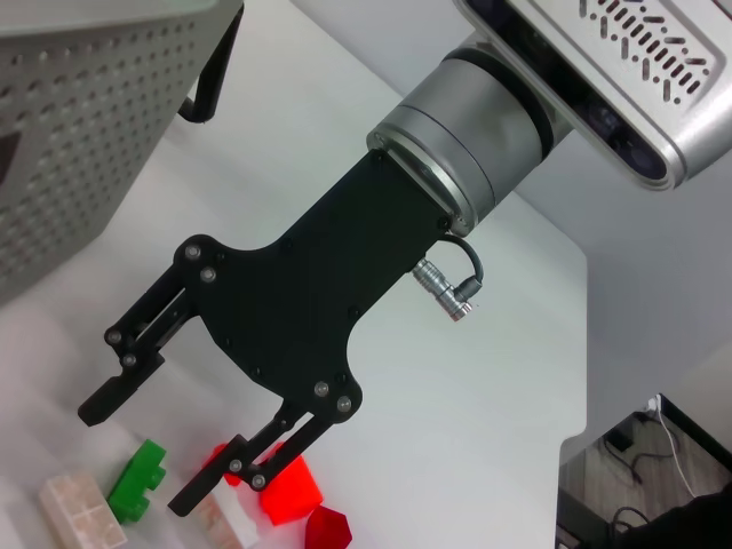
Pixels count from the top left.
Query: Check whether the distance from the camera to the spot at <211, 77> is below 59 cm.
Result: yes
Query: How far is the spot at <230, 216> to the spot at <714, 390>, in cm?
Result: My estimate is 246.8 cm.
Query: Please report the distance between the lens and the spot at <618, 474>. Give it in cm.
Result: Approximately 201.0 cm.
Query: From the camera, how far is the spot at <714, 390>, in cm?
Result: Looks like 248.0 cm.
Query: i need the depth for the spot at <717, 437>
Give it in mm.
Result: Maybe 2540 mm.
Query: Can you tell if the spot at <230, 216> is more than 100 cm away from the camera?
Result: no
